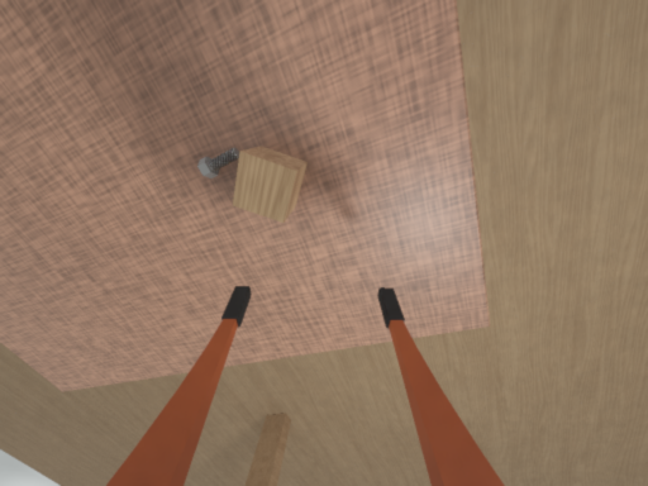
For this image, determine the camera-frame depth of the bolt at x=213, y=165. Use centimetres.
16.8cm
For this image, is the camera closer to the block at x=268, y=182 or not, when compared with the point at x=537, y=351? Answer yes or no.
Yes
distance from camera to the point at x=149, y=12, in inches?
5.6in
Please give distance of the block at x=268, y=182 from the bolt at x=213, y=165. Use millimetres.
55mm
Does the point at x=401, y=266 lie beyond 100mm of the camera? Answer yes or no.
Yes
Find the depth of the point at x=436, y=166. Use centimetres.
16.0cm
